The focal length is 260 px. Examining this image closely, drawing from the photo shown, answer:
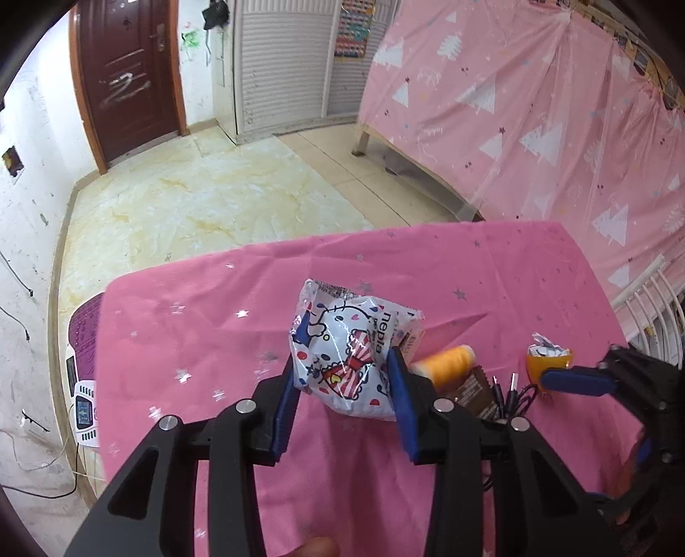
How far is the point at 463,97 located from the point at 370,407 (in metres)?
1.443

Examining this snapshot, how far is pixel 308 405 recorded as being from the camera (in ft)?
0.453

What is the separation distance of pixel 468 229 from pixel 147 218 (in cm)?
161.5

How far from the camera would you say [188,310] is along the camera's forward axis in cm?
15.5

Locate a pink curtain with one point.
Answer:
[535,107]

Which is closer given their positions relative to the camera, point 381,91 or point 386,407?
point 386,407

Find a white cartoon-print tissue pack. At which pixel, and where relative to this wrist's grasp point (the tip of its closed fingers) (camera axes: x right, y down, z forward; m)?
(347, 347), offset (0.001, -0.012, -0.023)

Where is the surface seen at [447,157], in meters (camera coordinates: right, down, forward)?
(0.539, -0.703, 1.177)

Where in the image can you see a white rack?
[655, 309]

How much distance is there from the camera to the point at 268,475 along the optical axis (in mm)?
111

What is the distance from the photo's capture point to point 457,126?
3.455 ft

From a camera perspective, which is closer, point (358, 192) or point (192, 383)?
point (192, 383)

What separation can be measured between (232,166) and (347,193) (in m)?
0.802

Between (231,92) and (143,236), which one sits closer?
(143,236)

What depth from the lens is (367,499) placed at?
0.111 m

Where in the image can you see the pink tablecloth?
(193, 343)

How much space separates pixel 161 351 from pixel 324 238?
149 millimetres

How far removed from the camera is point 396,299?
187mm

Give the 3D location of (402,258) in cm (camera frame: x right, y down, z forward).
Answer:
(4.7, -2.7, 20.8)

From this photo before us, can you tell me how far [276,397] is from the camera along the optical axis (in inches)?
3.39

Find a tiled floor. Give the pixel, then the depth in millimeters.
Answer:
(193, 202), 1267 millimeters

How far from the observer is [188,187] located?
133.8 cm
